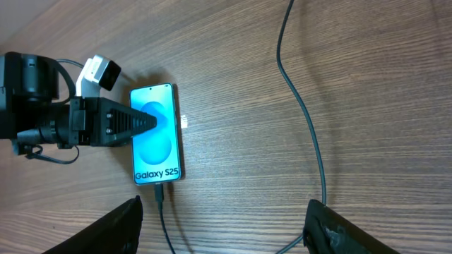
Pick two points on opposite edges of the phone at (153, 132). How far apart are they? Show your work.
Physical size ≈ 14.4 cm
Opposite edges: (149, 86), (158, 182)
Size in the image = √((158 − 149)² + (182 − 86)²) = 96 px
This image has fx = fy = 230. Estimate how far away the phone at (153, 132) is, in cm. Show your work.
Distance = focal length × physical size / size in the image = 230 × 14.4 / 96 = 34.5 cm
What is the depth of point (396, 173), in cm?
21.0
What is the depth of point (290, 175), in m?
0.255
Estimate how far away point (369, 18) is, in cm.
23.7
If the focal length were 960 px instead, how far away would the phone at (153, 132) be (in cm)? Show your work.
Distance = focal length × physical size / size in the image = 960 × 14.4 / 96 = 144.0 cm
